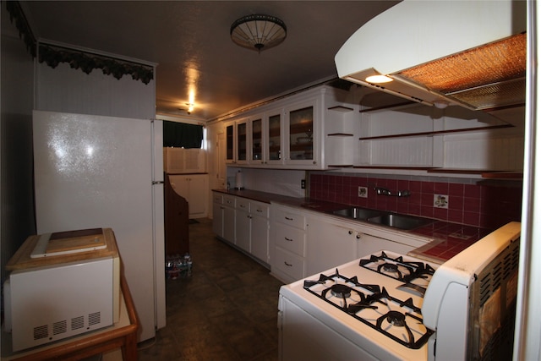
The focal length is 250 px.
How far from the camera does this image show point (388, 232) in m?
1.91

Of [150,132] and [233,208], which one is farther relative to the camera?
[233,208]

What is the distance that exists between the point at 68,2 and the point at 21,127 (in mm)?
837

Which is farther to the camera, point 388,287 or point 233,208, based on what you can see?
point 233,208

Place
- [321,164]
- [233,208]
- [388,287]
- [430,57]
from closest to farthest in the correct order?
1. [430,57]
2. [388,287]
3. [321,164]
4. [233,208]

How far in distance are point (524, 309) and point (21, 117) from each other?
7.77 ft

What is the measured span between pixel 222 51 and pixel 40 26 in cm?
133

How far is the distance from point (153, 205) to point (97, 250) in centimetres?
92

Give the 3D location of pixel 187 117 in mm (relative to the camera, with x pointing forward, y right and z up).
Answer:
(5602, -1842, 1403)

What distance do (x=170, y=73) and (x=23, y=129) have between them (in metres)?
1.58

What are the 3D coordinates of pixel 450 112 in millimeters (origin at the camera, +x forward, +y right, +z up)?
(2033, 1449, 543)

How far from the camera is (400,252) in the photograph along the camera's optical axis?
1.84m

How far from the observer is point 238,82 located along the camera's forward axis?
3.13 metres

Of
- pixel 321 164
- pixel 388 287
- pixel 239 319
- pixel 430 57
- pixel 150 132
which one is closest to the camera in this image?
pixel 430 57

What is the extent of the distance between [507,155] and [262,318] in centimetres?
227

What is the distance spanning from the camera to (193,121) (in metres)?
5.77

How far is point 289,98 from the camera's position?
3.04 m

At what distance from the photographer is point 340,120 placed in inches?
110

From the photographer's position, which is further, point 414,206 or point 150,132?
point 414,206

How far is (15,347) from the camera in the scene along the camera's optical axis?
0.86 meters

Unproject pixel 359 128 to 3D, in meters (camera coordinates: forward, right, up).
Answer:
(2.77, 0.98, 0.56)

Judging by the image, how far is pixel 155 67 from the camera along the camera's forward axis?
2.59m

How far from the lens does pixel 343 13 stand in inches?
66.2
